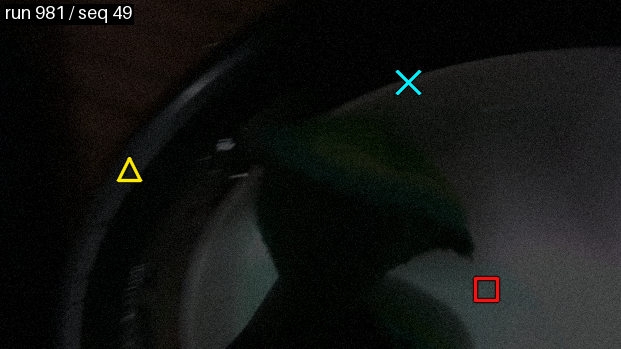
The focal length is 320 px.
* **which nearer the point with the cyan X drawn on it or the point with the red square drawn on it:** The point with the cyan X drawn on it
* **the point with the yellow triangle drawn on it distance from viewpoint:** 9.5 cm
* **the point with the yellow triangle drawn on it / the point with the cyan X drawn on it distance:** 8.6 cm
